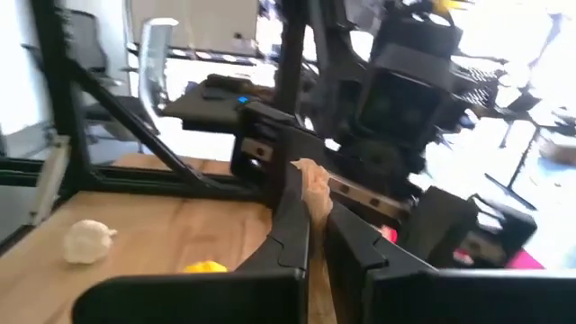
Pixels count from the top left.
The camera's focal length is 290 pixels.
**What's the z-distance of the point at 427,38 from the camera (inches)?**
8.2 in.

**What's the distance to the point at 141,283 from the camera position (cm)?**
3.4 cm.

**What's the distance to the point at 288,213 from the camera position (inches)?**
3.5 in.

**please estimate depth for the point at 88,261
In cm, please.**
38.5 cm.

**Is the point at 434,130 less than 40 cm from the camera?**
Yes.

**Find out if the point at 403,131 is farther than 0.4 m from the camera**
No.

